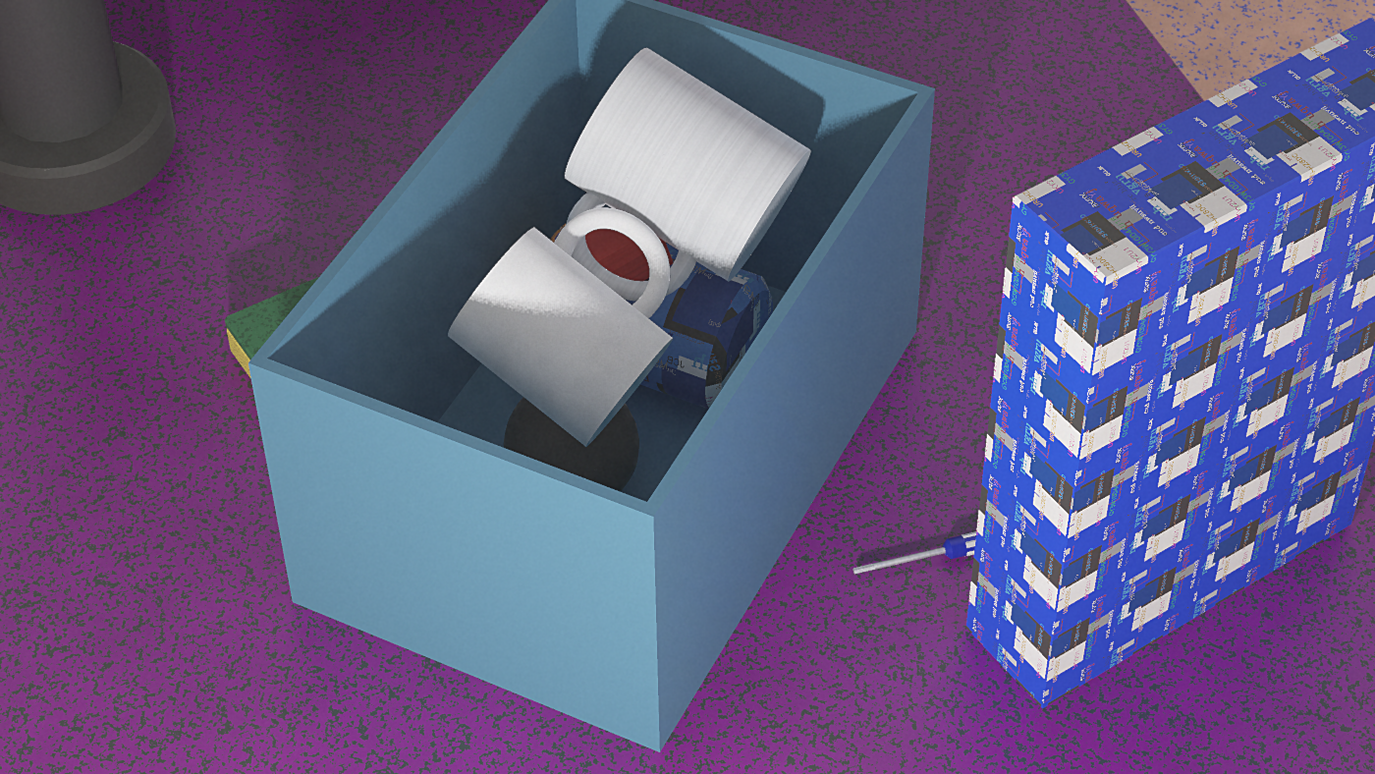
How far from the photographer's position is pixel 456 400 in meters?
1.410

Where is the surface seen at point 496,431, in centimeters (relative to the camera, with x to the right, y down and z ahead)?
(-9.8, 2.3, 139.5)

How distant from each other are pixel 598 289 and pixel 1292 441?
0.328 metres

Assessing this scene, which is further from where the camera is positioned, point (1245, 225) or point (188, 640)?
point (188, 640)

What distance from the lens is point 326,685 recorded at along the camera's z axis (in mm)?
1291

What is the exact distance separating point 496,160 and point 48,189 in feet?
0.939

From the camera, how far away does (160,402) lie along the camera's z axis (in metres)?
1.414

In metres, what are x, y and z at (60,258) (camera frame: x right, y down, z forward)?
(-0.342, -0.070, 1.487)

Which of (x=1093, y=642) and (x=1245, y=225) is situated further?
(x=1093, y=642)

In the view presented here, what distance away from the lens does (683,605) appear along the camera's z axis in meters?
1.220

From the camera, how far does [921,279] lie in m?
1.471

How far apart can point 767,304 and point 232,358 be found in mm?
285

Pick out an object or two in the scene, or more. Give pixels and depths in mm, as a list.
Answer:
- box [1181,369]: 1149 mm

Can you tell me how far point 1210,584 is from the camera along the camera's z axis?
1300 millimetres

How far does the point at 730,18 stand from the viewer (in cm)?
162.0

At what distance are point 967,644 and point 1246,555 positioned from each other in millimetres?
140

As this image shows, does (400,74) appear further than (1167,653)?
Yes

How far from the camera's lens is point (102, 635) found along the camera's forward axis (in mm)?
1312
